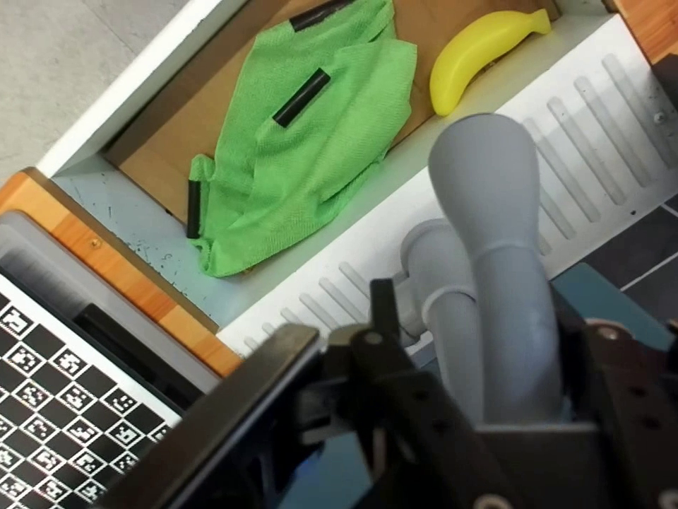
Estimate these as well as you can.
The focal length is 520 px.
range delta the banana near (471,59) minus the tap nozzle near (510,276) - 0.220 m
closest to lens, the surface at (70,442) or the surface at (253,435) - the surface at (253,435)
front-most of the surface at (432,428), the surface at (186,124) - the surface at (432,428)
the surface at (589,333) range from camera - 0.124 m
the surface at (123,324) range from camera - 0.362 m
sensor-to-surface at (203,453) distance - 0.089 m
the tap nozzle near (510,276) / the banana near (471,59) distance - 0.268 m
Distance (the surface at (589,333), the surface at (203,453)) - 0.092 m
